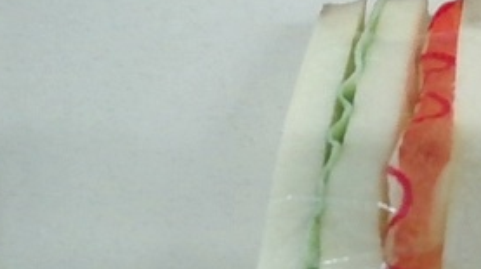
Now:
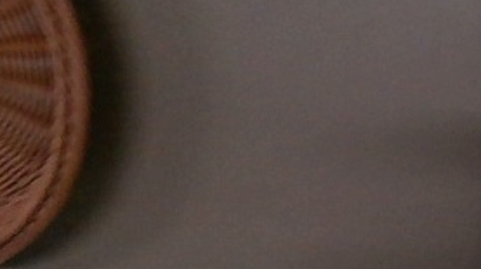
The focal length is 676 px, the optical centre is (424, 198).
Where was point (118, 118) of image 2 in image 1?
out of view
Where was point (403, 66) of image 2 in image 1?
out of view
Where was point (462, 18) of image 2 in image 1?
out of view
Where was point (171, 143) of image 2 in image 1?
out of view
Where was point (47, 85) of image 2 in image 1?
out of view
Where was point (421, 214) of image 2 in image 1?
out of view
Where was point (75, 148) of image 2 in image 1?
out of view
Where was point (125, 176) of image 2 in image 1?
out of view
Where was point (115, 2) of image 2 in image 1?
out of view
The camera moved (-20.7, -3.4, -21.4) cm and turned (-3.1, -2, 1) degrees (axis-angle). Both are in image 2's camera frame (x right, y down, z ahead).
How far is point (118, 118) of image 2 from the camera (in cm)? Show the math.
Same point in image 1: out of view, so can't triangulate
Depth by eye ~ 45.9 cm
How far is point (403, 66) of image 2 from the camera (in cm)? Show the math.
Same point in image 1: out of view, so can't triangulate
Depth by eye ~ 42.3 cm
